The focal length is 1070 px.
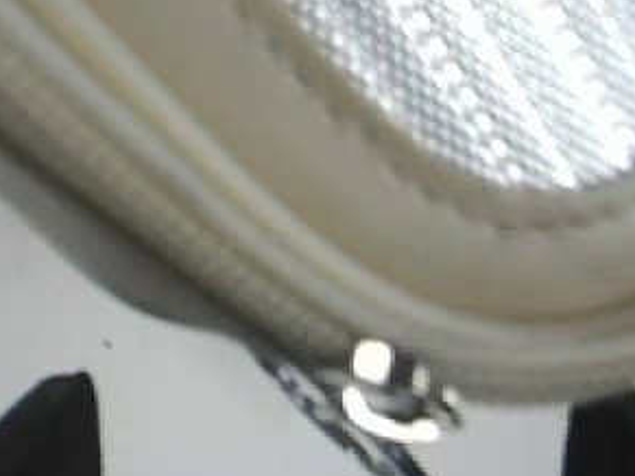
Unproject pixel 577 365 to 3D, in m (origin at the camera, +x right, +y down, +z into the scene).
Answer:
(0.020, 0.010, 0.083)

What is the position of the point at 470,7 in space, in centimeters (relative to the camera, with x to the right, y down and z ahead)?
(1.2, -1.8, 8.2)

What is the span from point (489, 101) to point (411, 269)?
15mm

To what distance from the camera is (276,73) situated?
0.075m

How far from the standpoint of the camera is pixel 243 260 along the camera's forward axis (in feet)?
0.243

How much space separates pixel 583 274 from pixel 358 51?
25mm

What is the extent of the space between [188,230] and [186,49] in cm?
1.3

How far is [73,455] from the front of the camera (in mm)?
108

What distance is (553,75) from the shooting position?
0.084m

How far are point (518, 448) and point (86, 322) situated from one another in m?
0.102

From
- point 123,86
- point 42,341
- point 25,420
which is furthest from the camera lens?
point 42,341

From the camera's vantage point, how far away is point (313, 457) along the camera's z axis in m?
0.238

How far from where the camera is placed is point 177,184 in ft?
0.239

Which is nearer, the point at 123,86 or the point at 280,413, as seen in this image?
the point at 123,86

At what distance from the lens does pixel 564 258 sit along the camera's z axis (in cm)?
8.3

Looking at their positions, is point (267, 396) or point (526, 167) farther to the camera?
point (267, 396)

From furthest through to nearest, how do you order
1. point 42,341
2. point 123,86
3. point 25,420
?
point 42,341 → point 25,420 → point 123,86

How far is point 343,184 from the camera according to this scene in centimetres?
7.7

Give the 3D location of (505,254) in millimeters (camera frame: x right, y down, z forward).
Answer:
(14, 1, 81)

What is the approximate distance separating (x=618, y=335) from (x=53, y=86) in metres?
0.047

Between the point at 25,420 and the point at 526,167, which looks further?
the point at 25,420

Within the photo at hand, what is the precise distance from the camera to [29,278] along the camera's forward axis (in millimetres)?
220
